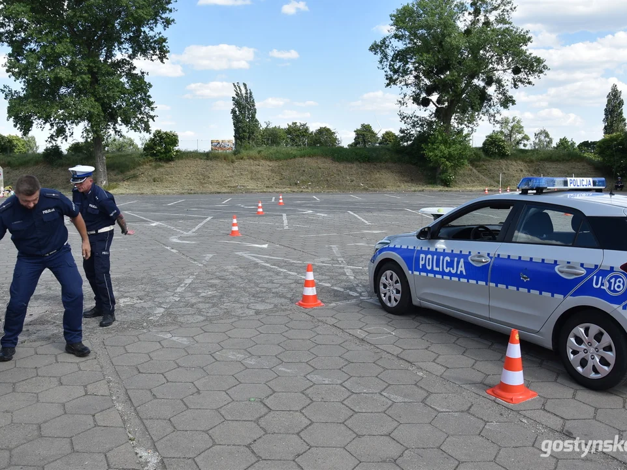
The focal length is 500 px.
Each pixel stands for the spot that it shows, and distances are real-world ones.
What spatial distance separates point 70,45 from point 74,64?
1.23m

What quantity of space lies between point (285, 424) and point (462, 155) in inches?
1539

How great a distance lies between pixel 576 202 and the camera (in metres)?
4.30

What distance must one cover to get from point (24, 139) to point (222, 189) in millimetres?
53639

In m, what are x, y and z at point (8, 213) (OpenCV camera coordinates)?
(-2.72, -0.19, 4.46)

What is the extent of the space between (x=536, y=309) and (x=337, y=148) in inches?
1688

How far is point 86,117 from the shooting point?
33.4m

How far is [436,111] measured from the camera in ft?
140

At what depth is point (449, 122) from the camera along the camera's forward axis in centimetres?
4245

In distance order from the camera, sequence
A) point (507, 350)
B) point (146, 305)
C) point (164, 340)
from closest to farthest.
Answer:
point (507, 350), point (164, 340), point (146, 305)

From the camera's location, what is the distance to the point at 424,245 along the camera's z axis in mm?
5520

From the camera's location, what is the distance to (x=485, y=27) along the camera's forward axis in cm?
3899

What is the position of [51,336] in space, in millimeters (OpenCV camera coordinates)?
(-2782, 1078, 5313)

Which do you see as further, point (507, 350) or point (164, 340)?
point (164, 340)

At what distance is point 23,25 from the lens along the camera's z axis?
33.1 metres

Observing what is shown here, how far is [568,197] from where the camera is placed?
443 cm

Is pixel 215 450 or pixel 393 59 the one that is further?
pixel 393 59

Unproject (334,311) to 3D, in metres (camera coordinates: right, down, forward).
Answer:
(0.27, 0.95, 6.17)

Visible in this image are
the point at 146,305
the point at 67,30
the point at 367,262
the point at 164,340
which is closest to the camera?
the point at 164,340

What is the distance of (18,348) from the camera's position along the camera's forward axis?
4.94 m

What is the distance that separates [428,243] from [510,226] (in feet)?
3.40

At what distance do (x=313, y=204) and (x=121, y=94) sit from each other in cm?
1883

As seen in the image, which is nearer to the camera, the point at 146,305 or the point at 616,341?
the point at 616,341
